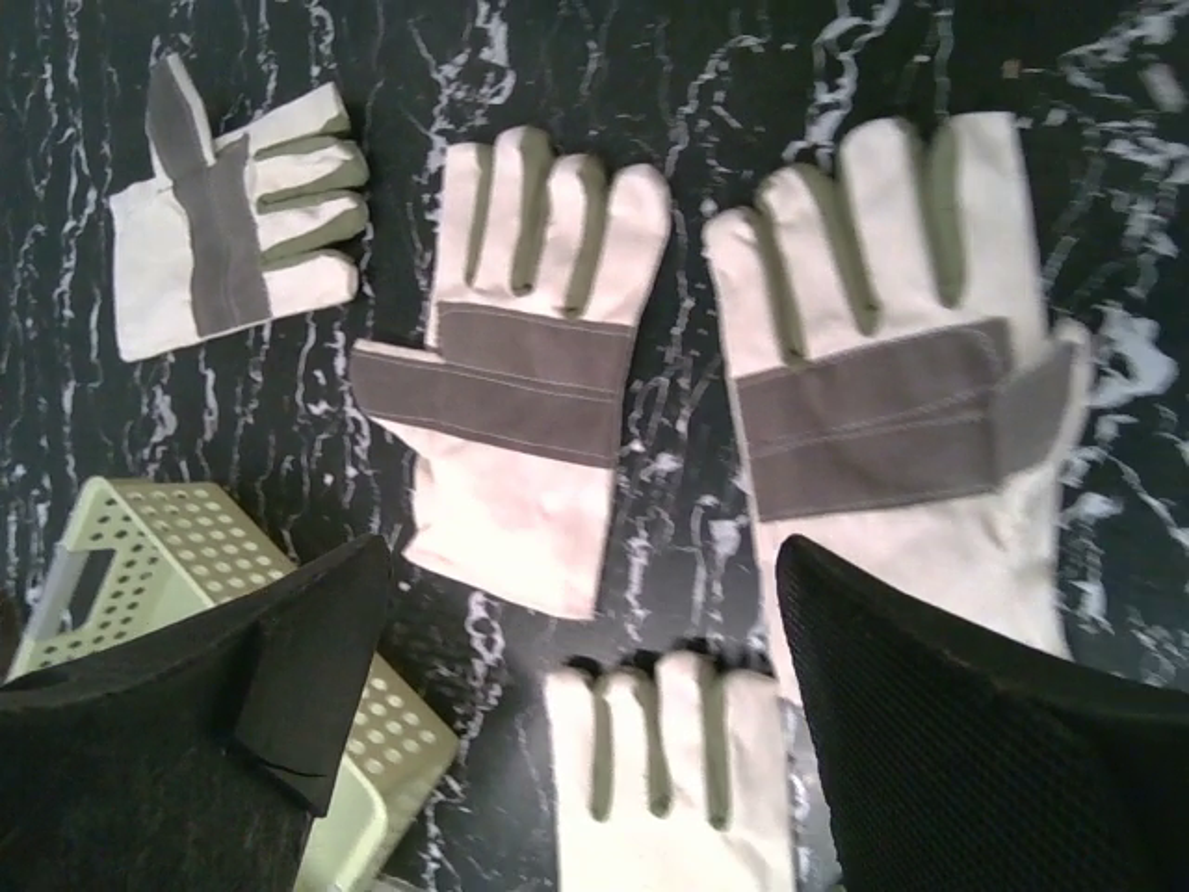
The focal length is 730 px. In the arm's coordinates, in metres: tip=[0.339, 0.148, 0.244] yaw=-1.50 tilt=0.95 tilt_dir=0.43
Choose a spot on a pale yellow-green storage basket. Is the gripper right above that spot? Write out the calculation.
Pale yellow-green storage basket: pixel (188, 552)
Spot straight below the gripper: (794, 498)
Offset right in the image ≈ -0.355 m
Offset up in the image ≈ -0.040 m
Image right, in the arm's axes = (cos(yaw), sin(yaw)) = (cos(-1.50), sin(-1.50)) = (0.071, -0.997)
Image up, in the arm's axes = (-sin(yaw), cos(yaw)) = (0.997, 0.071)
Move = offset right · image right + offset up · image up = -0.355 · (0.071, -0.997) + (-0.040) · (0.997, 0.071) = (-0.065, 0.351) m
New position = tip + move = (0.339, 0.148) + (-0.065, 0.351) = (0.274, 0.499) m
Length of the move = √((-0.065)² + 0.351²) = 0.357 m
Lined up (within 0.02 m)? 0.357 ≥ 0.02, so no
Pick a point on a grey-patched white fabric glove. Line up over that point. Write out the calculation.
Grey-patched white fabric glove: pixel (506, 407)
Spot straight below the gripper: (794, 498)
Offset right in the image ≈ -0.156 m
Offset up in the image ≈ 0.047 m
Image right, in the arm's axes = (cos(yaw), sin(yaw)) = (cos(-1.50), sin(-1.50)) = (0.071, -0.997)
Image up, in the arm's axes = (-sin(yaw), cos(yaw)) = (0.997, 0.071)
Move = offset right · image right + offset up · image up = -0.156 · (0.071, -0.997) + 0.047 · (0.997, 0.071) = (0.036, 0.159) m
New position = tip + move = (0.339, 0.148) + (0.036, 0.159) = (0.375, 0.307) m
Length of the move = √(0.036² + 0.159²) = 0.163 m
Lined up already (within 0.02 m)? 0.163 ≥ 0.02, so no
